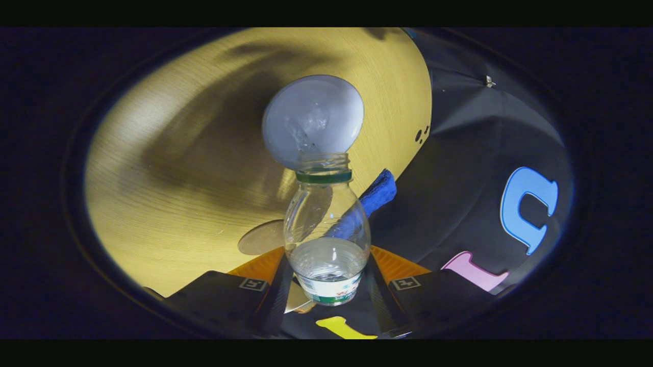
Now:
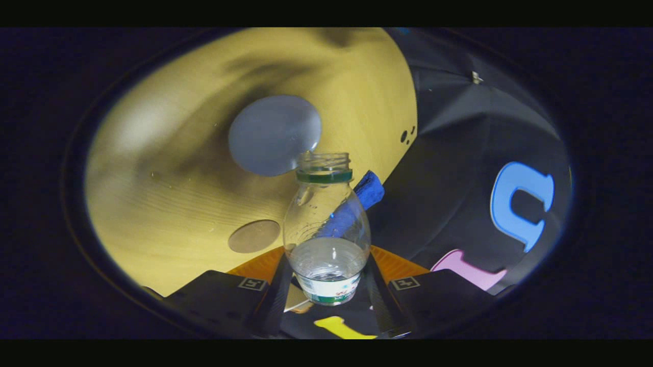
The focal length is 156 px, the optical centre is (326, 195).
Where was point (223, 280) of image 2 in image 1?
on the gripper
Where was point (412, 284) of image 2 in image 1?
on the gripper
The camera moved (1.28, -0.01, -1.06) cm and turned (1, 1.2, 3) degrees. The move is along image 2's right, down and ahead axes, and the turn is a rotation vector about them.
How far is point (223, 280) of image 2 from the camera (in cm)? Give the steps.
Same point in image 1: it moves with the camera, so can't triangulate
Depth ≈ 6.3 cm
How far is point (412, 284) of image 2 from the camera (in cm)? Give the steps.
Same point in image 1: it moves with the camera, so can't triangulate
Depth ≈ 6.5 cm
